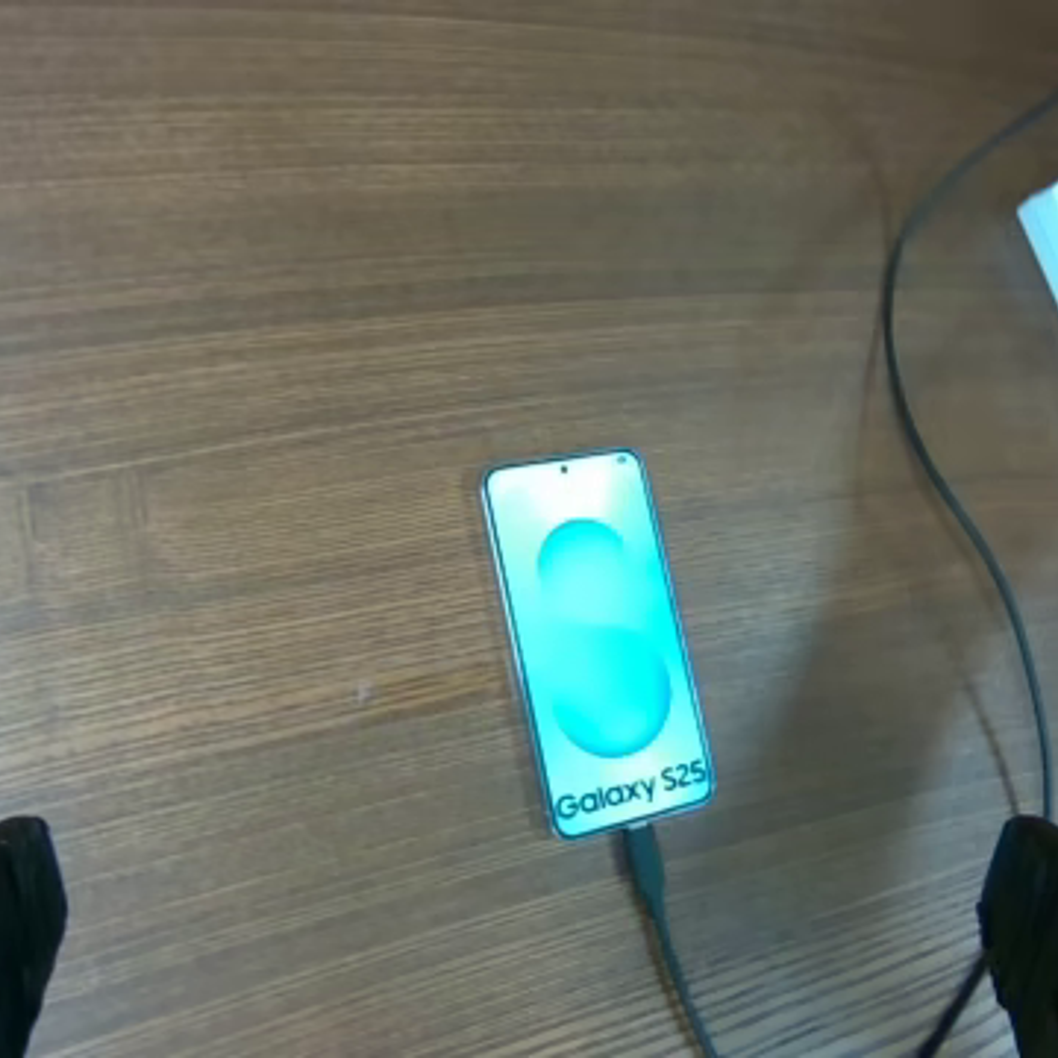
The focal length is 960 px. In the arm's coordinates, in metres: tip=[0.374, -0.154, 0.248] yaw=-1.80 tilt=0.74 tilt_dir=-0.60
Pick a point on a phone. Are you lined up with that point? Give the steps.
Phone: at (598, 636)
Where the gripper would land if it went straight down: (300, 778)
Error right in the image ≈ 0.111 m
Error up in the image ≈ 0.055 m
Image right, in the arm's axes = (cos(yaw), sin(yaw)) = (cos(-1.80), sin(-1.80)) = (-0.227, -0.974)
Image up, in the arm's axes = (-sin(yaw), cos(yaw)) = (0.974, -0.227)
Move = error right * image right + error up * image up = 0.111 * (-0.227, -0.974) + 0.055 * (0.974, -0.227) = (0.028, -0.121) m
New position = tip + move = (0.374, -0.154) + (0.028, -0.121) = (0.402, -0.275) m
Distance to move = sqrt(0.028^2 + (-0.121)^2) = 0.124 m
Lined up (within 0.02 m)? 0.124 >= 0.02, so no
